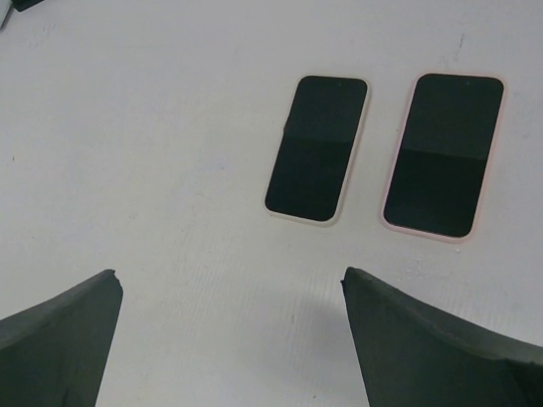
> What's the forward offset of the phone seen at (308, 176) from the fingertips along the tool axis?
about 7.7 in
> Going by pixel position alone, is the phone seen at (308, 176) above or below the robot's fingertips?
above
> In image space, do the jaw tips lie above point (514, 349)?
yes
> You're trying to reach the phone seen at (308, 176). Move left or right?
right
